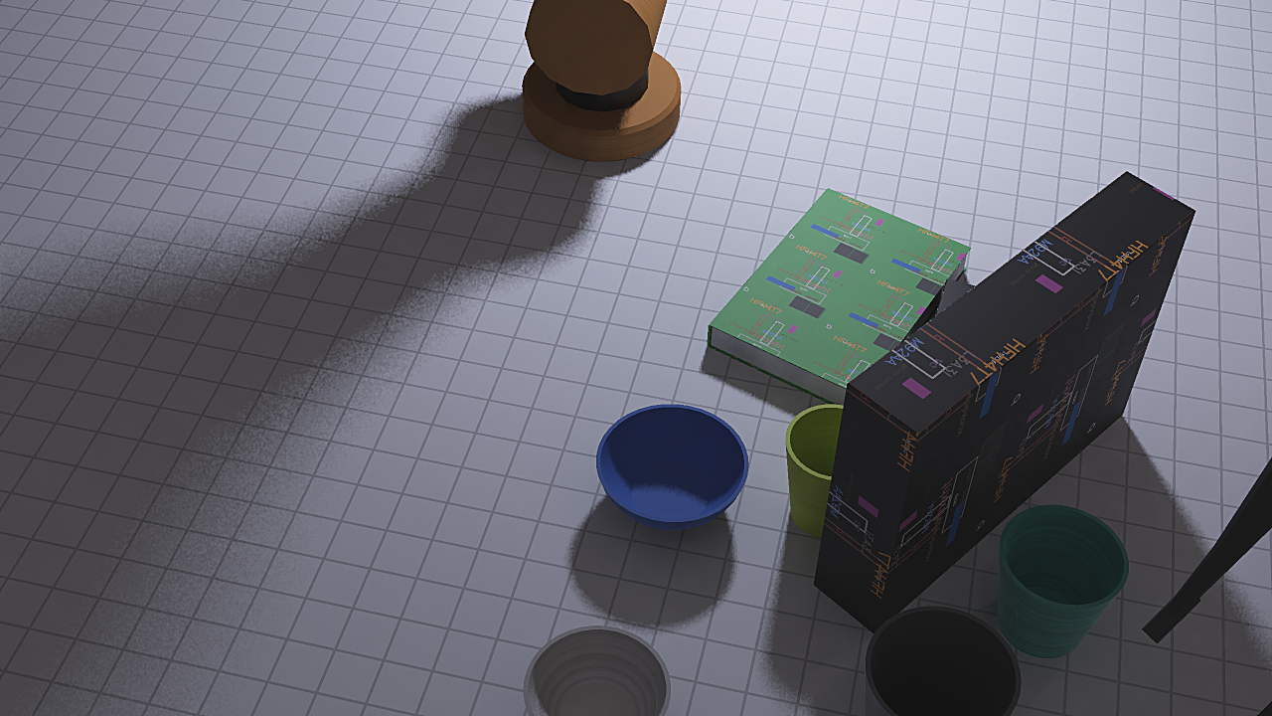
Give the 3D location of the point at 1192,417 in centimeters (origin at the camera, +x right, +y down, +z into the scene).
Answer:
(42.0, 4.5, 122.2)

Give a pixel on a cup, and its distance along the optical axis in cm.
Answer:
[1056, 572], 109.6 cm

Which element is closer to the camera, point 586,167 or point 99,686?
point 99,686

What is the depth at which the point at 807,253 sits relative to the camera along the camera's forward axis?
130.3 cm

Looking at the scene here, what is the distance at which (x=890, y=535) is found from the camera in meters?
1.01

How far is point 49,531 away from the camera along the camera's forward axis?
113.1cm

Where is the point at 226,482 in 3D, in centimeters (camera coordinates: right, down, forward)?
(-29.5, 9.0, 116.3)

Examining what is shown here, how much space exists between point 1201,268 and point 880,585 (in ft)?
1.56

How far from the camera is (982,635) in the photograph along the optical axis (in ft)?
3.15

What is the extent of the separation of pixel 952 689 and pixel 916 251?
423mm

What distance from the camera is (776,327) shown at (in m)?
1.25

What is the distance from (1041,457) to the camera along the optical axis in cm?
113.3

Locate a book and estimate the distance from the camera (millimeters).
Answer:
[837,295], 1270 millimeters

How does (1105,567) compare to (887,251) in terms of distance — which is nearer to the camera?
(1105,567)

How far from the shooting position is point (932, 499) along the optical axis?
101.4 cm

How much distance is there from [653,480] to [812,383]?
15.1cm

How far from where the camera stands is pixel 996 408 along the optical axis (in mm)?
1004

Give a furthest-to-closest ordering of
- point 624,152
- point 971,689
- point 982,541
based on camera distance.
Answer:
point 624,152 > point 982,541 > point 971,689

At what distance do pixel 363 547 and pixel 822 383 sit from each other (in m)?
0.36
